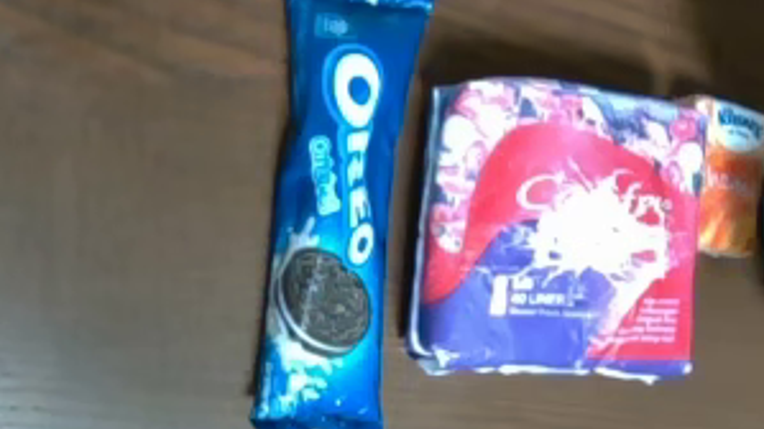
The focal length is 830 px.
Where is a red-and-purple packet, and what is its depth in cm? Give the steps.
Position in the image: (560, 187)
Edge pixels: (547, 372), (567, 86)
Size in pixels = sqrt((567 - 547)**2 + (372 - 86)**2) = 287 px
True size ~ 12.1 cm
Distance = focal length * true size / size in pixels = 830 * 12.1 / 287 = 35.0 cm
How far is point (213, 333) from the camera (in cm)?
36.2
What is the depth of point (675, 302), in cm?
37.0
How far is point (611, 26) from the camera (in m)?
0.410
